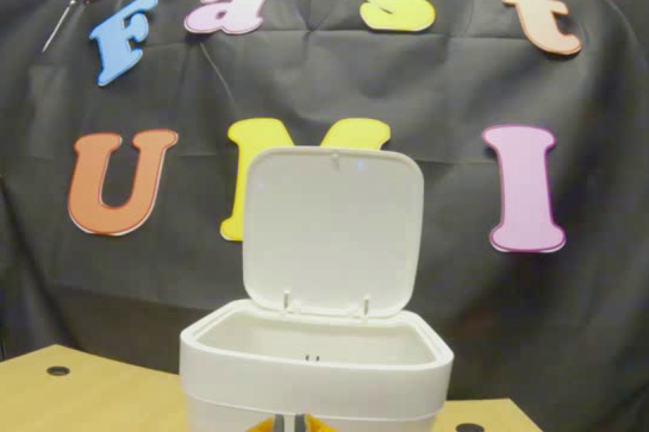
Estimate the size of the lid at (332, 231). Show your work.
True span ~ 19.2 cm
Endpoints: (244, 226), (419, 236)
Span in the image = sqrt((419 - 244)**2 + (236 - 226)**2) = 175 px
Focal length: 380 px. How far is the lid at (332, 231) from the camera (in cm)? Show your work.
Depth = focal length * true span / span in the image = 380 * 19.2 / 175 = 41.7 cm
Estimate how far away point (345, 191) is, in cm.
39.8
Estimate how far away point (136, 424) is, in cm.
55.5
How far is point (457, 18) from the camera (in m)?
0.713
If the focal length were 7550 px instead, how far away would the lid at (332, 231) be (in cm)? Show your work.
Depth = focal length * true span / span in the image = 7550 * 19.2 / 175 = 828.3 cm
